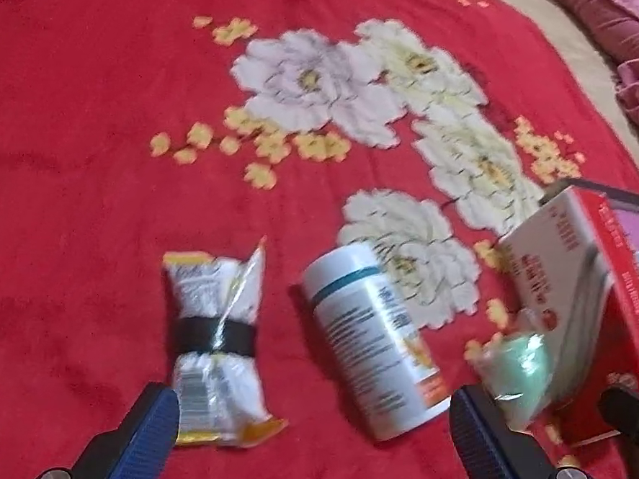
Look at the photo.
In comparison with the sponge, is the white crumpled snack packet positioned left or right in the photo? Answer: left
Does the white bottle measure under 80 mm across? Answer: yes
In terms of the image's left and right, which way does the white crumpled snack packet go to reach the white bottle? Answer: right
